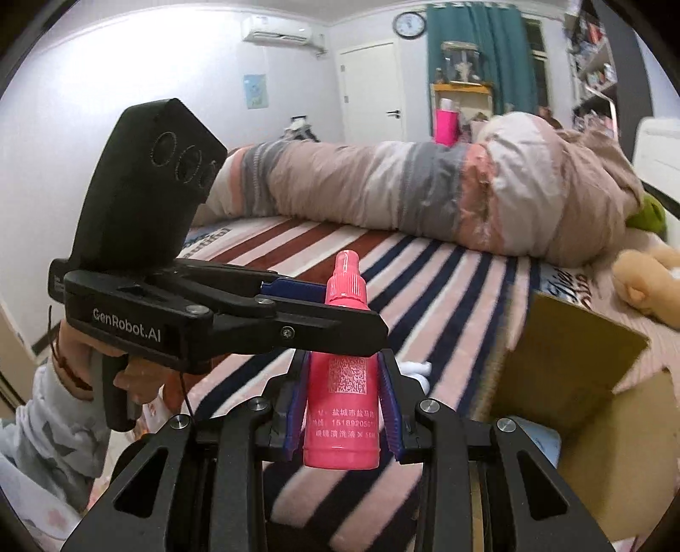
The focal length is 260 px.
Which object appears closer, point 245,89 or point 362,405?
point 362,405

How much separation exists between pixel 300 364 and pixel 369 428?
0.04 meters

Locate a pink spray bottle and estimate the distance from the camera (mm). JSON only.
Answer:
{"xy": [343, 382], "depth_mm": 97}

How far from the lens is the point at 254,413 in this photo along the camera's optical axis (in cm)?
7.2

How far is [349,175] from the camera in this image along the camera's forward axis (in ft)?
2.11

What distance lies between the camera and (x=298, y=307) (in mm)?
94

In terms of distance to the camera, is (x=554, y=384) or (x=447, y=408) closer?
(x=447, y=408)

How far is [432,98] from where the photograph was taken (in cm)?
210.3

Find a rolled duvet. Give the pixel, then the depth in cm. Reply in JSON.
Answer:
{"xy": [425, 195], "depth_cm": 57.1}

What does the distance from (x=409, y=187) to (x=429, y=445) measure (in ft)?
2.00

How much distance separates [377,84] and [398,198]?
303.6cm

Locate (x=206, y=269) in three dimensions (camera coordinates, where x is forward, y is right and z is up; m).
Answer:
(0.136, -0.076, 0.011)

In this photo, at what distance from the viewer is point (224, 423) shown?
0.07 metres

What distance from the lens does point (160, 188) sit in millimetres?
95

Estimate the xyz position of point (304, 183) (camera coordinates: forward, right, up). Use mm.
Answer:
(699, -100, 302)

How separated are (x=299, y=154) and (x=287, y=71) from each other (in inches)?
101.94

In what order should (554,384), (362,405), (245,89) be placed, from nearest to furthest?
(362,405) < (554,384) < (245,89)

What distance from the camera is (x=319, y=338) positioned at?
0.297ft

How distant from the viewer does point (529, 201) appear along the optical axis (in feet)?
1.35
